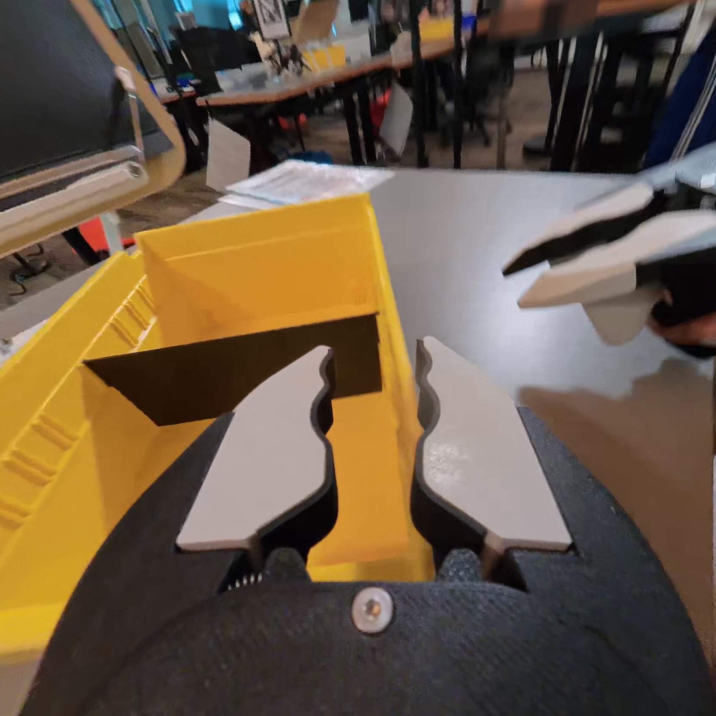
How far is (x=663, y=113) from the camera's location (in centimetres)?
134.2

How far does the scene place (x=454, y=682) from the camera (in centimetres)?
4.0

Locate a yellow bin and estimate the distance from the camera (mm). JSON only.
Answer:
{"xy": [252, 241], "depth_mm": 327}

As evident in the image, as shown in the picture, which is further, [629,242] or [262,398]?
[629,242]

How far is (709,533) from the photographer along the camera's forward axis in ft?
0.531

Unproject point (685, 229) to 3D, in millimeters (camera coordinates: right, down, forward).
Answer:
(157, -61, 159)

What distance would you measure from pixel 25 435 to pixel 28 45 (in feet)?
1.031

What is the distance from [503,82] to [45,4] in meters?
3.233

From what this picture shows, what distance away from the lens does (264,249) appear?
330 millimetres

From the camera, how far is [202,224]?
1.033ft

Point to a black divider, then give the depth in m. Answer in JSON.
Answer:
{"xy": [217, 378], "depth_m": 0.249}

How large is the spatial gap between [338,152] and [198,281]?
3990 mm

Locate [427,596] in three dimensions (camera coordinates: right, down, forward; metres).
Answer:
(0.011, 0.036, 0.049)

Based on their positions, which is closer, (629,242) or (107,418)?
(629,242)

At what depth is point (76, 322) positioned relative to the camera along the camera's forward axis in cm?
24.3

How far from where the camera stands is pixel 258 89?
7.214 ft

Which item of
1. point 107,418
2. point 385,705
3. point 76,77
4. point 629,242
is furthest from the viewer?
point 76,77

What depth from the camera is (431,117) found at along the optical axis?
375.4 centimetres

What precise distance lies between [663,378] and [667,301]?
0.088m
